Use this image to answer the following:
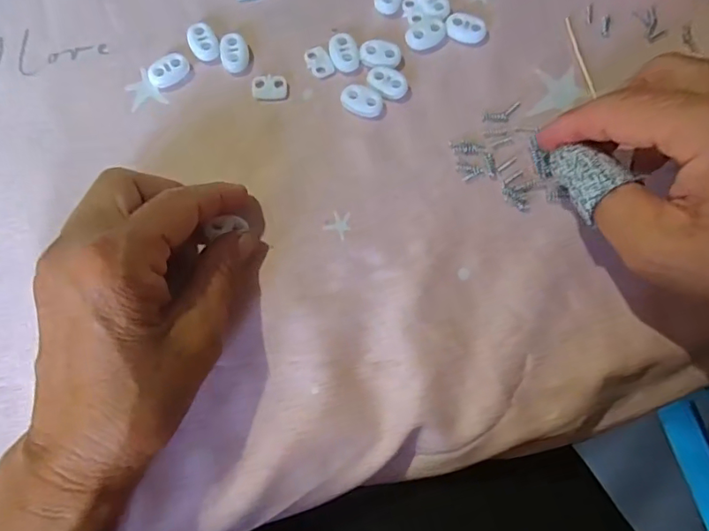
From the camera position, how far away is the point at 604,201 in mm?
232

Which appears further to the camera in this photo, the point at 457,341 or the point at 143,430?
the point at 457,341

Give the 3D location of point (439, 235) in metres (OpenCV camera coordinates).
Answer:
(0.041, -0.015, 0.263)

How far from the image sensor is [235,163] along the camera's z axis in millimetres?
263

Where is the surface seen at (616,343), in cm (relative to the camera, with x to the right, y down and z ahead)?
(12.0, 3.6, 25.7)

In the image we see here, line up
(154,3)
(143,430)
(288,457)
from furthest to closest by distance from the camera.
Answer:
(154,3) > (288,457) > (143,430)

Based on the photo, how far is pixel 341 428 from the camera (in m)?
0.236

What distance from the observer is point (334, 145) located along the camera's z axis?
27.2cm

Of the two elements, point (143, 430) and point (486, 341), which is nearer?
point (143, 430)

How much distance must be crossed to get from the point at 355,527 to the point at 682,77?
0.263m

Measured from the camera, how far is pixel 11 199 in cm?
24.8

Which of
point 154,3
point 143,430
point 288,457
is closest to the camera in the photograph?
point 143,430

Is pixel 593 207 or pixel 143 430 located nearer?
pixel 143 430

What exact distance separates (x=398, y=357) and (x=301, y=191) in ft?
0.311

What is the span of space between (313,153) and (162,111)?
0.084m

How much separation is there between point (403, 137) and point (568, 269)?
0.104 metres

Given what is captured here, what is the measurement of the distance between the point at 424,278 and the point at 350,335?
4.5cm

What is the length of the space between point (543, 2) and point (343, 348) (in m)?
0.222

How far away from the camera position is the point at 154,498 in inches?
8.85

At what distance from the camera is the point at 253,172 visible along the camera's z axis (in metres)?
0.264

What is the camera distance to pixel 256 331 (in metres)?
0.247

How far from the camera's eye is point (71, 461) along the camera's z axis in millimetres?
179

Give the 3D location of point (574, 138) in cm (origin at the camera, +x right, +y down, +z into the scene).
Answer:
(9.5, -5.6, 24.1)
